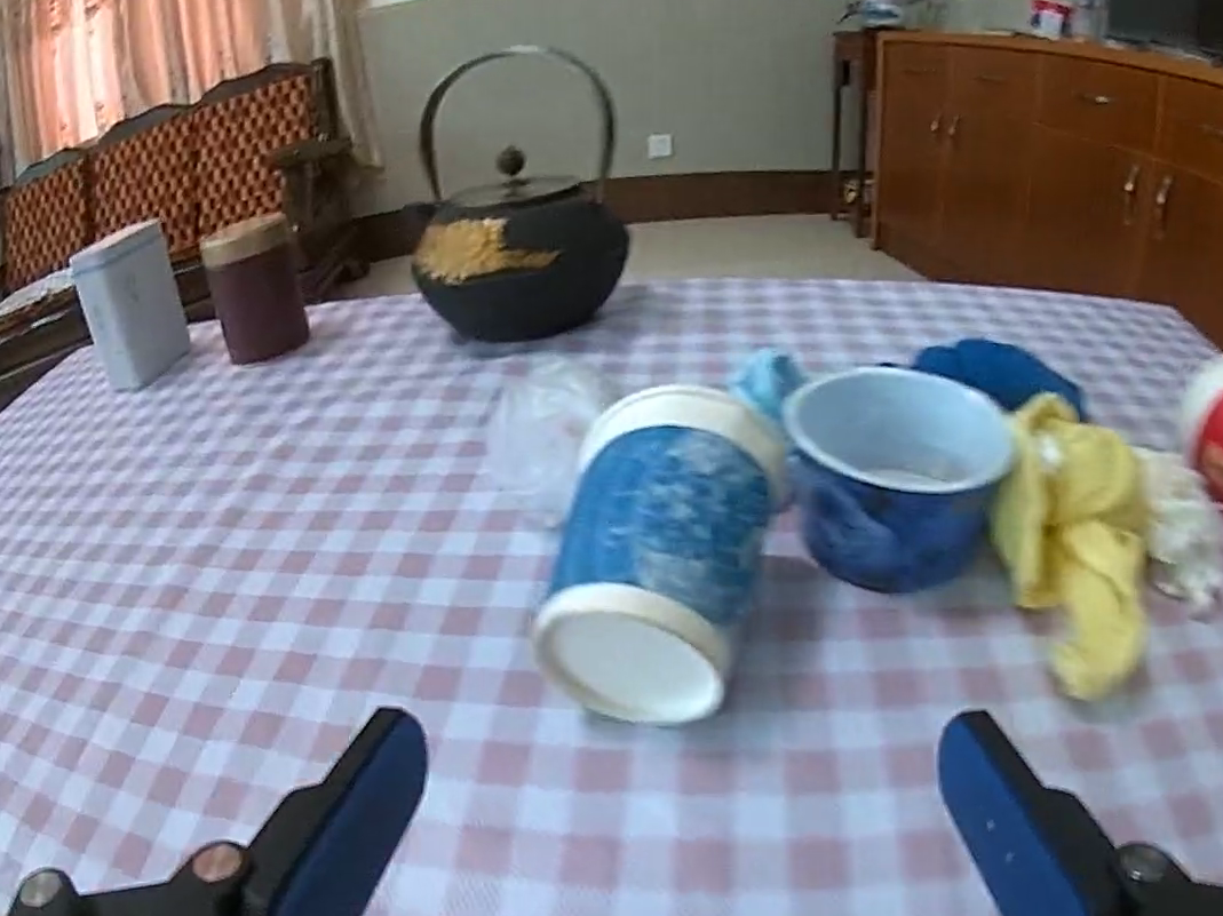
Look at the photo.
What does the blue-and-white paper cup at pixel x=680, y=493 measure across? Maybe 5.5 cm.
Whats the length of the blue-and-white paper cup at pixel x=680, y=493 Around 10.3 cm long.
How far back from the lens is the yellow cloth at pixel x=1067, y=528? Its depth is about 22.2 cm.
